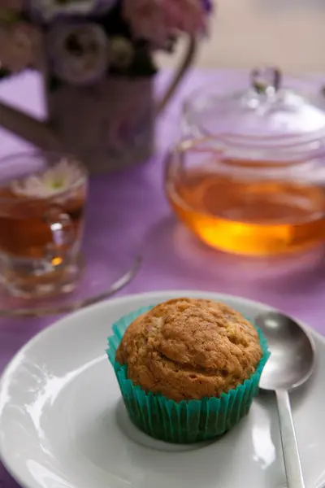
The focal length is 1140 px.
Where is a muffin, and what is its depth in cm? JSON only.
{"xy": [187, 368], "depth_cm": 50.9}
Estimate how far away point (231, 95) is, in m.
0.714
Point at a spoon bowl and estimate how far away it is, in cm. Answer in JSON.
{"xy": [286, 352], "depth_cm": 55.3}
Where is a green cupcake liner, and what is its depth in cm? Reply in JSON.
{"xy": [184, 411], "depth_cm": 50.5}
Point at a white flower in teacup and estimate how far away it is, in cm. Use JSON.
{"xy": [49, 180], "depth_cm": 65.2}
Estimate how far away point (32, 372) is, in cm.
53.4
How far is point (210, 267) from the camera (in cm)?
65.9
